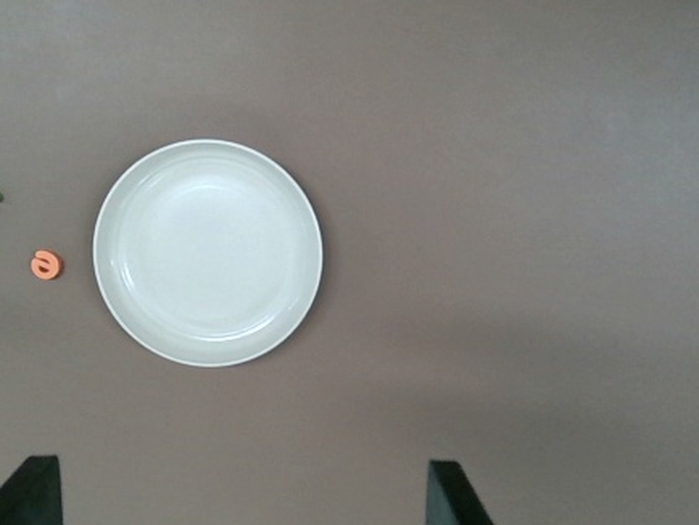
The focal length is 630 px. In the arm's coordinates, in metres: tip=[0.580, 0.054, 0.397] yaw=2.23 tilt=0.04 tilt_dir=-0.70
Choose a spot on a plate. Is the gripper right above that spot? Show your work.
Plate: at (206, 235)
Where the gripper would land: (289, 260)
Gap right in the image ≈ -0.073 m
Gap up in the image ≈ 0.021 m
Image right, in the arm's axes = (cos(yaw), sin(yaw)) = (cos(2.23), sin(2.23)) = (-0.612, 0.790)
Image up, in the arm's axes = (-sin(yaw), cos(yaw)) = (-0.790, -0.612)
Move = gap right × image right + gap up × image up = -0.073 × (-0.612, 0.790) + 0.021 × (-0.790, -0.612) = (0.028, -0.071) m
New position = tip + move = (0.580, 0.054) + (0.028, -0.071) = (0.608, -0.017) m
Length of the move = √(0.028² + (-0.071)²) = 0.076 m
Lined up (within 0.02 m)? 0.076 ≥ 0.02, so no
